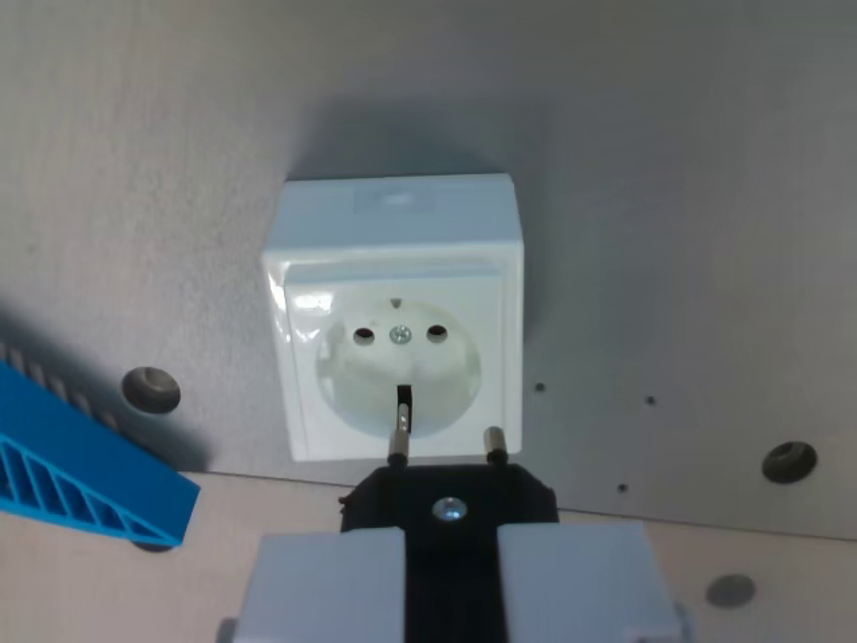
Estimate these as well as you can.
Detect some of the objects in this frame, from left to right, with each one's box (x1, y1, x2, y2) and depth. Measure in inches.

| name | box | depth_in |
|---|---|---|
| blue plastic part | [0, 362, 200, 547] | 9.3 |
| white power socket | [262, 174, 524, 461] | 7.4 |

